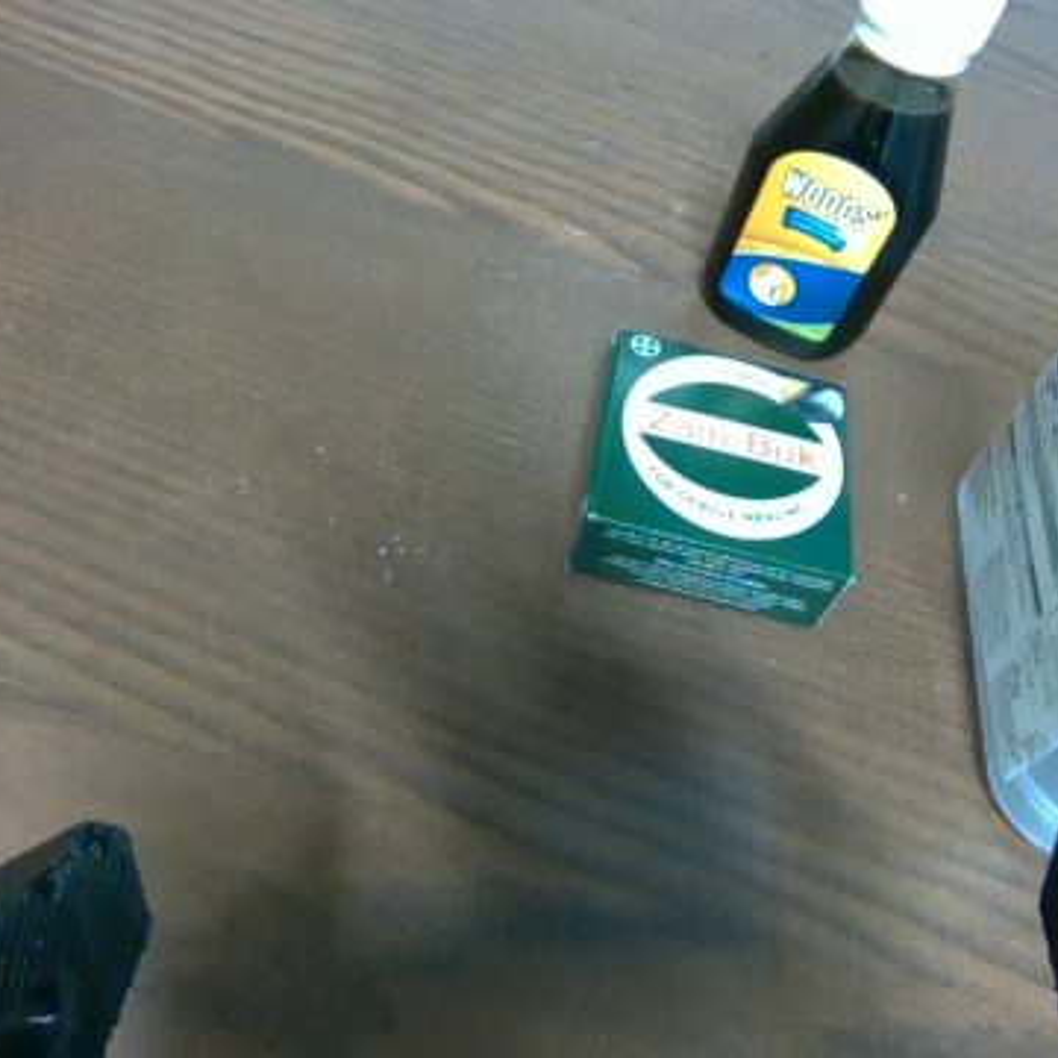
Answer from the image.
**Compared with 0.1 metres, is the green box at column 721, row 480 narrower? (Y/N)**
Y

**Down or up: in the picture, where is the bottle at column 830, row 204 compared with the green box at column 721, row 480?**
up

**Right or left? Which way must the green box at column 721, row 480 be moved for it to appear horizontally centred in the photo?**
left

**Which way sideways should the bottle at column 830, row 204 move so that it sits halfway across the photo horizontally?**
left

